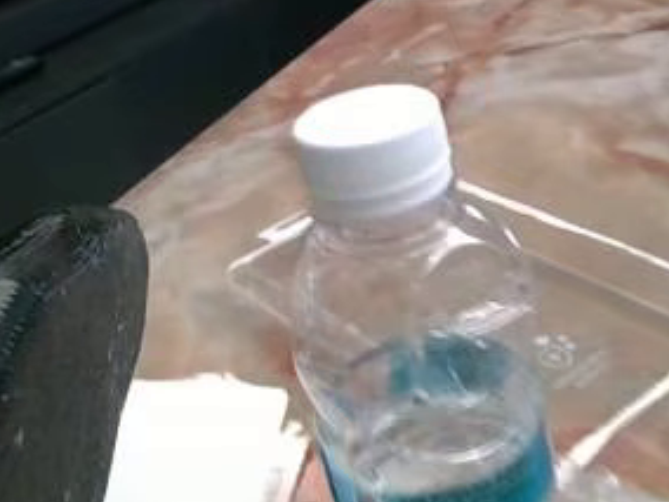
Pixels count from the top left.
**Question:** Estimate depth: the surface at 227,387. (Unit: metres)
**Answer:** around 0.313 metres

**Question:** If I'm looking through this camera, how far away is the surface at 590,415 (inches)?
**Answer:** around 11.2 inches

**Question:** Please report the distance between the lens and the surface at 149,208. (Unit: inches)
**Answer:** around 19.5 inches

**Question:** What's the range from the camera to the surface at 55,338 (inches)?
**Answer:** around 3.0 inches

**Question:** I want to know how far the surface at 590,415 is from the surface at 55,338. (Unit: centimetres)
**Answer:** around 23.4 centimetres

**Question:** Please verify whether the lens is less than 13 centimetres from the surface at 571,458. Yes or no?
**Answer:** no

